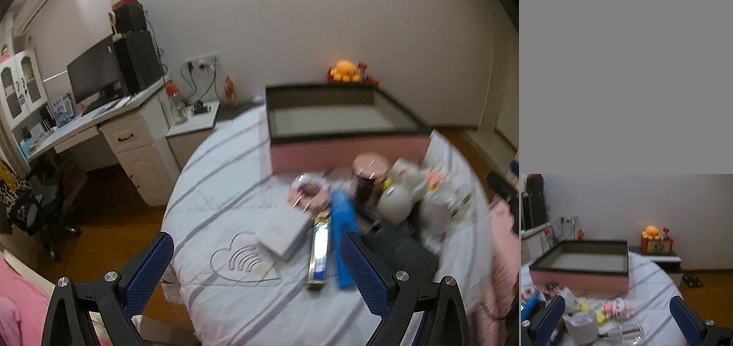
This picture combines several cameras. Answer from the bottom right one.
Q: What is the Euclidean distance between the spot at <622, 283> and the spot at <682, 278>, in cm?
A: It's about 154.0 cm.
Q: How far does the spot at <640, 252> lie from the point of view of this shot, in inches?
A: Depth: 51.9 in.
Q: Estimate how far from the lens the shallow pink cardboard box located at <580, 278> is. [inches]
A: The camera is 10.7 in from the shallow pink cardboard box located at <580, 278>.
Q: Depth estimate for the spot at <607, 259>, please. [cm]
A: Depth: 43.9 cm.
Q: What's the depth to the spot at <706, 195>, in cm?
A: About 124.6 cm.
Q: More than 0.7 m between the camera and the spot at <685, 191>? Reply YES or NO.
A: YES
